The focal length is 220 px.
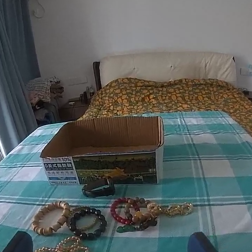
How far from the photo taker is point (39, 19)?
2.533 meters

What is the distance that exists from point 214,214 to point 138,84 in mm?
2130

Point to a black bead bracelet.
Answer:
(87, 222)

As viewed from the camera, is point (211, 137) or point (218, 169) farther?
point (211, 137)

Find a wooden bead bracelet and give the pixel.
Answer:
(51, 218)

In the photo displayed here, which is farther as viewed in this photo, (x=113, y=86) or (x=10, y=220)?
(x=113, y=86)

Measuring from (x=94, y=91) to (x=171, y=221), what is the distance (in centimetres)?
261.4

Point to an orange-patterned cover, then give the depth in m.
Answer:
(217,99), 2.144 m

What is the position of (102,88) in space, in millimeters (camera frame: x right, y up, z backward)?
(-271, 452, -2537)

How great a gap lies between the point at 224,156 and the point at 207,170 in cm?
9.4

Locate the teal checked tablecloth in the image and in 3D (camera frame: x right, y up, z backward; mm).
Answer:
[217, 210], at (179, -152, -360)

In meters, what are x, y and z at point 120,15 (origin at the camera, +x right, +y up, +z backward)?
(-0.042, 1.417, -2.473)

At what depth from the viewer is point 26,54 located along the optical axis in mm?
2540

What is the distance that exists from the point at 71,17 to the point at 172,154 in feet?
8.522

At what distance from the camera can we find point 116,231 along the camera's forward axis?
13.48 inches

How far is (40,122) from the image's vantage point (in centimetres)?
237.4

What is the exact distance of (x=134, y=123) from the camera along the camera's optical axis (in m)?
0.629

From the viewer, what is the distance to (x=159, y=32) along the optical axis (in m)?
2.502

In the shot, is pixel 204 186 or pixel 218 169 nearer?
pixel 204 186

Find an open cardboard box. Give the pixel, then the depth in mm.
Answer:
(109, 154), 450 mm

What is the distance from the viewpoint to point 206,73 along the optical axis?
2.429m

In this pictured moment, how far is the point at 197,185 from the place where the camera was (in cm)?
44.1

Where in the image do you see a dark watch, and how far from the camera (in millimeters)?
[99, 190], 432 millimeters
